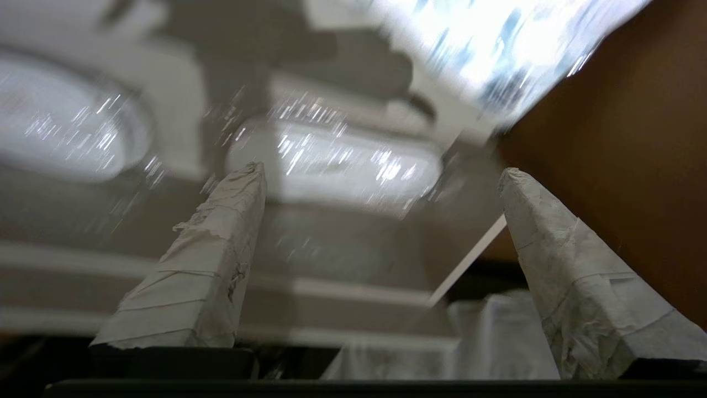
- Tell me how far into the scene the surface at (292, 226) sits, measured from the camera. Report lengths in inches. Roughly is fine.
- 19 in
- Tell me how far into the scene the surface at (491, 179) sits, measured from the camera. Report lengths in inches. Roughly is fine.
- 15 in
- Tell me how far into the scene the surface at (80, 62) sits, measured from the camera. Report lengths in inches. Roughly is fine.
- 14 in
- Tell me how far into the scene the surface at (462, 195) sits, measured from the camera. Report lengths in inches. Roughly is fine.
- 17 in
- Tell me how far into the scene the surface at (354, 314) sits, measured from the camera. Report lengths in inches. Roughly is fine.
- 17 in
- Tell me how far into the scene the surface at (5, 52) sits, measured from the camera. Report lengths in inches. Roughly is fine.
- 13 in
